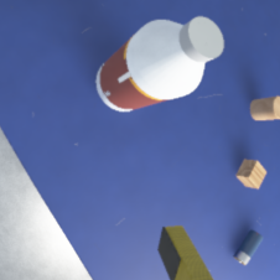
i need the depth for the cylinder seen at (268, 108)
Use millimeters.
About 390mm from the camera.

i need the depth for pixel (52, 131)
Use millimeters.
About 309mm from the camera.

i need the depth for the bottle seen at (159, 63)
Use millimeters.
About 211mm from the camera.

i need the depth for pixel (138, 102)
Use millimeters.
About 277mm from the camera.

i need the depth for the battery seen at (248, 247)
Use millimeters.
About 402mm from the camera.

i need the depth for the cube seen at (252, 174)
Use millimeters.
About 390mm from the camera.

